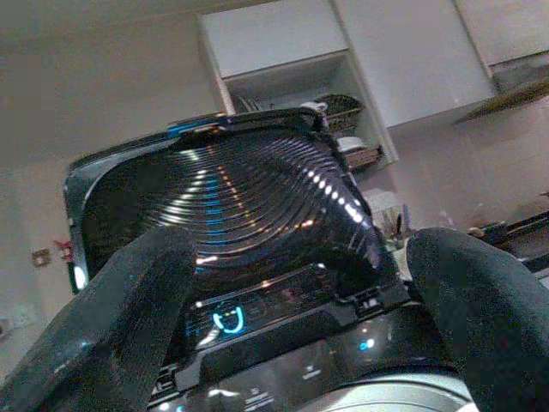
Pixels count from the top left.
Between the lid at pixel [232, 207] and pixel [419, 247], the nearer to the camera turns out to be pixel [419, 247].
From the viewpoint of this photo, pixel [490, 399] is 7 centimeters away.
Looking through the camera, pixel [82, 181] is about 59 centimeters away.
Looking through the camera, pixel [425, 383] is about 53 centimeters away.
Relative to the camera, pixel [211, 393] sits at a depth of 52 centimeters.
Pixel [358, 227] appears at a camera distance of 58 centimeters.
